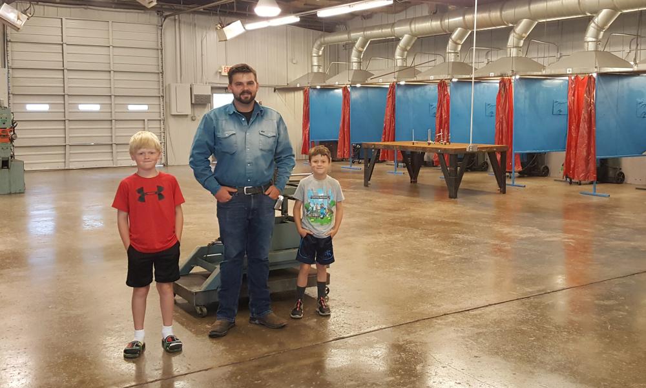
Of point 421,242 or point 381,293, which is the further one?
point 421,242

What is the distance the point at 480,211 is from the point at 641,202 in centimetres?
289

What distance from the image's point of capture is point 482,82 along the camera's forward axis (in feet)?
44.7

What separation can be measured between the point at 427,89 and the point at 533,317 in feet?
38.0

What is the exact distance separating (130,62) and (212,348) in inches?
553

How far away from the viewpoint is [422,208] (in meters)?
8.94

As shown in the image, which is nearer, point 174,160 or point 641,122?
point 641,122

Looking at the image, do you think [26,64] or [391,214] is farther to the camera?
[26,64]

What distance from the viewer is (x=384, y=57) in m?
17.9

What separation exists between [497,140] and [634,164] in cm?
262

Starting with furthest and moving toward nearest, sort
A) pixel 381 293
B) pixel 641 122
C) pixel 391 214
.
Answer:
1. pixel 641 122
2. pixel 391 214
3. pixel 381 293

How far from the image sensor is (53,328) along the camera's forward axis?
3.81 meters

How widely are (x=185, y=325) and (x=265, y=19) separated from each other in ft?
47.6

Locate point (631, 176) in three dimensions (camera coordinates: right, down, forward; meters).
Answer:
(5.95, -0.33, 12.13)

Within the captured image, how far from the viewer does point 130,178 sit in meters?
3.25

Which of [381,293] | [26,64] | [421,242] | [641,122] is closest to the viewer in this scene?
[381,293]

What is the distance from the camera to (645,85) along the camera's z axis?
11.4m

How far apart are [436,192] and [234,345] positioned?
306 inches

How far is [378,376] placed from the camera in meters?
3.11

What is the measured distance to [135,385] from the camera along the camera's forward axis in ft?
9.81

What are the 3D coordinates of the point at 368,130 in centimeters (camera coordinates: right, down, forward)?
(117, -164, 1622)

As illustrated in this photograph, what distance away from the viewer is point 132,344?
132 inches

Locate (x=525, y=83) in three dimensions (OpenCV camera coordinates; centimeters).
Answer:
(384, -210, 1194)
